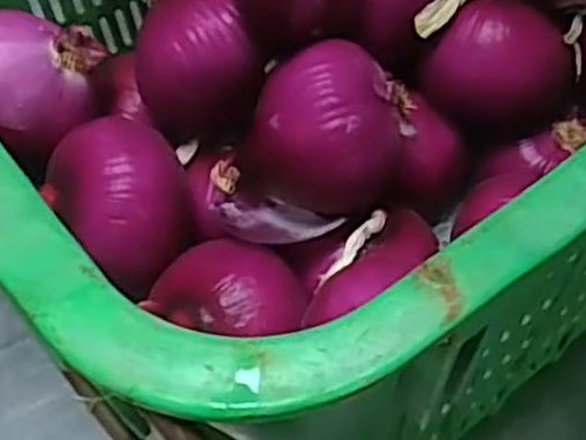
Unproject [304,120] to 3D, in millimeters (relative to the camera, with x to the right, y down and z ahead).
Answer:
(6, -54, 450)

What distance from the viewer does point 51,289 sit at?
214mm

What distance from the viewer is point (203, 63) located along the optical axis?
479 millimetres

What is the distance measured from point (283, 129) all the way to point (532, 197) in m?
0.243

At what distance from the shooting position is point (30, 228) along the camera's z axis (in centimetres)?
22.7

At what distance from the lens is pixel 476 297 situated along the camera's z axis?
0.674ft

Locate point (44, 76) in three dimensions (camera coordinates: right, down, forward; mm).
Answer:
(-148, -85, 490)

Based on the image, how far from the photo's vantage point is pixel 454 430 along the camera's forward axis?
451 mm

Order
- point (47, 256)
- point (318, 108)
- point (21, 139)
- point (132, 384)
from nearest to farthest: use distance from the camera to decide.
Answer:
1. point (132, 384)
2. point (47, 256)
3. point (318, 108)
4. point (21, 139)

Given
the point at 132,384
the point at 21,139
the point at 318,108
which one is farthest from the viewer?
the point at 21,139

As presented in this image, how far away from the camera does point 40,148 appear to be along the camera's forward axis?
0.501m

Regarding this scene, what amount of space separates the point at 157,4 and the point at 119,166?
0.114 m

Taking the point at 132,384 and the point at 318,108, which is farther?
the point at 318,108

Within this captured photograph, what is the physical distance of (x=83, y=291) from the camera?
21.2cm

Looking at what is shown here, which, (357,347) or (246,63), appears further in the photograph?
(246,63)

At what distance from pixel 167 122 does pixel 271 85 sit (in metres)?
0.086

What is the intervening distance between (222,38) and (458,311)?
0.312 metres

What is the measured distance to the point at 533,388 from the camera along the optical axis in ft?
1.691

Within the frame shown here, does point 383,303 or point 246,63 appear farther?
point 246,63

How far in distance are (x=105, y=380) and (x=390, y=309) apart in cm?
7.2

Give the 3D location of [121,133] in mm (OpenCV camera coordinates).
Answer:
(-98, -50, 472)

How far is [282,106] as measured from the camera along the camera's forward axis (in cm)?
45.4

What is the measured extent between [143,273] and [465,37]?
0.783 feet
